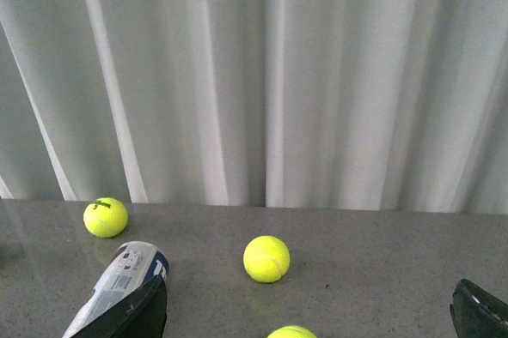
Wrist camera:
how much left or right till im lined up with the can at <116, 284>
Reply in plain English.

The arm's lateral step to align the jaws with the can at <116, 284> is 19.5 centimetres to the left.

In gripper-forward terms, how far away is the can at <116, 284> from the tips? Reply in plain English.

The remaining forward travel before the fingers are even with the can at <116, 284> is 22.5 centimetres.

